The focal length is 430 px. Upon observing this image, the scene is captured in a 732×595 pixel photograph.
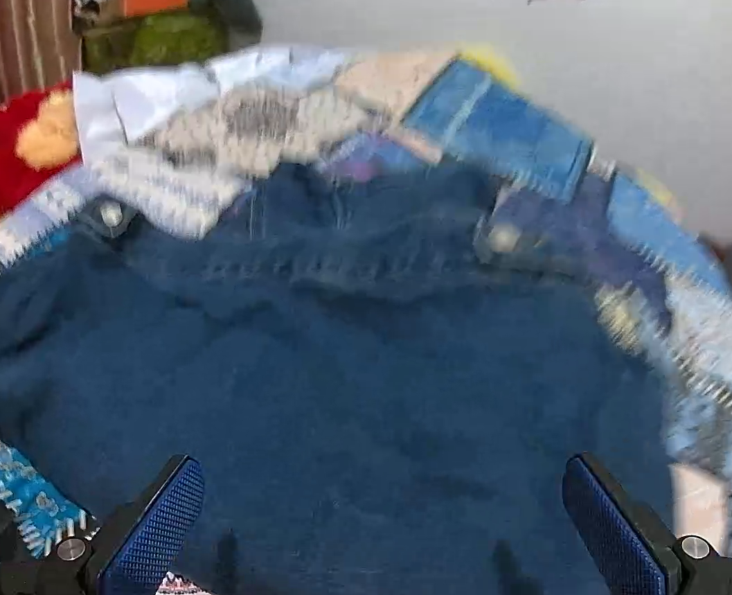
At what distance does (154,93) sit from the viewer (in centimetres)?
54.2

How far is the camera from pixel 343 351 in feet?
0.774

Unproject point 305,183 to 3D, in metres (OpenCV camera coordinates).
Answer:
(-0.047, -0.089, 0.324)

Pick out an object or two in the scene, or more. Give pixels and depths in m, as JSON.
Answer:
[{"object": "wall", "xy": [688, 106], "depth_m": 0.948}, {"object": "jeans", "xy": [323, 418], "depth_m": 0.217}]

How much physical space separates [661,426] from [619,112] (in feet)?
4.258

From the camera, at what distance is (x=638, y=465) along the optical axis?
165 millimetres

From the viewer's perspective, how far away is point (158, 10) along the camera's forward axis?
1.077m

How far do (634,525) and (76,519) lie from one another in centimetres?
24.7

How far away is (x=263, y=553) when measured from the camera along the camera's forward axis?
166 mm

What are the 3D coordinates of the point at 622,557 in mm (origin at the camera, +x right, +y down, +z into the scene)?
(53, 53, 64)

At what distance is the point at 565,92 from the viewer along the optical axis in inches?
44.94

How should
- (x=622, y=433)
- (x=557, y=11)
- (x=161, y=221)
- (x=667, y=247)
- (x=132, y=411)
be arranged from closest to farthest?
(x=622, y=433), (x=132, y=411), (x=161, y=221), (x=667, y=247), (x=557, y=11)

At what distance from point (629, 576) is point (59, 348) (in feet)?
1.089

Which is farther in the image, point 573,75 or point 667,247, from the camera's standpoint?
point 573,75

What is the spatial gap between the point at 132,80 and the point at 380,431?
25.67 inches

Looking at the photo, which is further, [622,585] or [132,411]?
[132,411]

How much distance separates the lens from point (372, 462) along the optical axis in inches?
7.89

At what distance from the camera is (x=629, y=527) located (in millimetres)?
65
